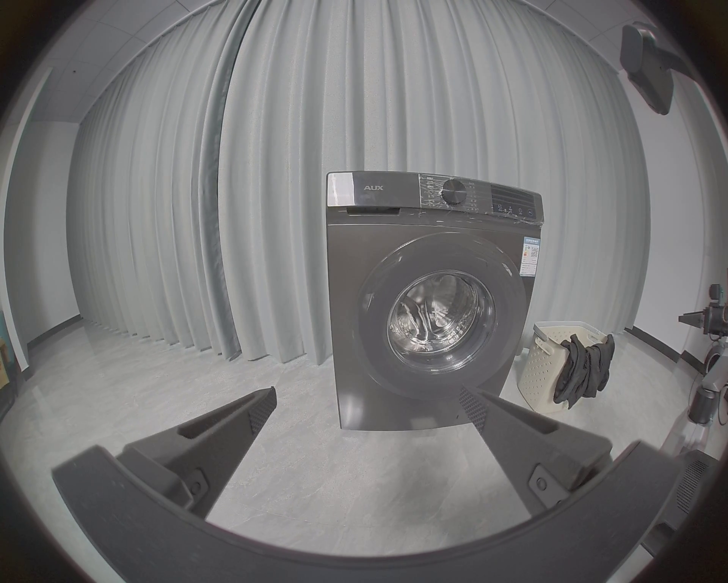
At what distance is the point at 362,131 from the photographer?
77.2cm

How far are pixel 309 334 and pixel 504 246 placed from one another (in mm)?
932

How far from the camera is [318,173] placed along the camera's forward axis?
83.0 centimetres

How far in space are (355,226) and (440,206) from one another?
19.9 centimetres

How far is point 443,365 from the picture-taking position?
54.5cm

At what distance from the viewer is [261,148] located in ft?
2.358

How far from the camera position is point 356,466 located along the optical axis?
51.2cm

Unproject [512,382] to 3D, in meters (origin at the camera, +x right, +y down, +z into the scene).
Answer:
(0.781, 0.477, 0.821)

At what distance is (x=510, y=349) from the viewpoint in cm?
47.5

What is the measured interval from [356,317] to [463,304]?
1.078ft

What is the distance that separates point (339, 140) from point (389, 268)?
72.8 cm

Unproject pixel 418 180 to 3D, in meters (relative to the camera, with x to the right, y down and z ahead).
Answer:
(0.127, -0.254, 0.407)

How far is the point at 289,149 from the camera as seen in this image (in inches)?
29.34

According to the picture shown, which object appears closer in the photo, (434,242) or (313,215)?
(434,242)

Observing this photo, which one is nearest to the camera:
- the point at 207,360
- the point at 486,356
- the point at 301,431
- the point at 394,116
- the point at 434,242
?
the point at 434,242

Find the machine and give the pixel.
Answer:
[433,304]

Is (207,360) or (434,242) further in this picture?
(207,360)

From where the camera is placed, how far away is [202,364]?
0.950 metres
